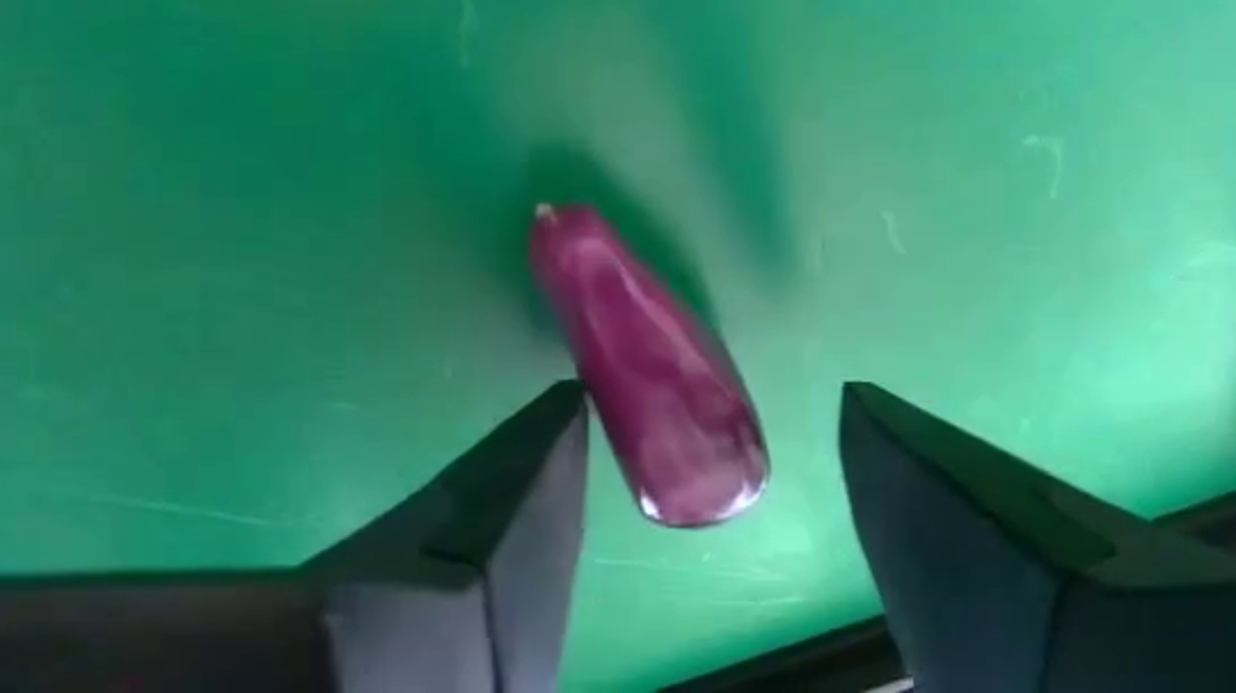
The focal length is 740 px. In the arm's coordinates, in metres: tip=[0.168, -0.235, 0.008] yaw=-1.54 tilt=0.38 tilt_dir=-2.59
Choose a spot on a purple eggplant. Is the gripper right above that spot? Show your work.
Purple eggplant: pixel (651, 360)
Where the gripper would land: (714, 409)
Gap right in the picture ≈ -0.011 m
Gap up in the picture ≈ 0.016 m
Picture right, in the arm's axes = (cos(yaw), sin(yaw)) = (cos(-1.54), sin(-1.54)) = (0.031, -1.000)
Picture up, in the arm's axes = (-sin(yaw), cos(yaw)) = (1.000, 0.031)
Move = gap right * picture right + gap up * picture up = -0.011 * (0.031, -1.000) + 0.016 * (1.000, 0.031) = (0.016, 0.011) m
New position = tip + move = (0.168, -0.235) + (0.016, 0.011) = (0.184, -0.224) m
Length of the move = sqrt(0.016^2 + 0.011^2) = 0.019 m
Lined up (within 0.02 m)? 0.019 < 0.02, so yes
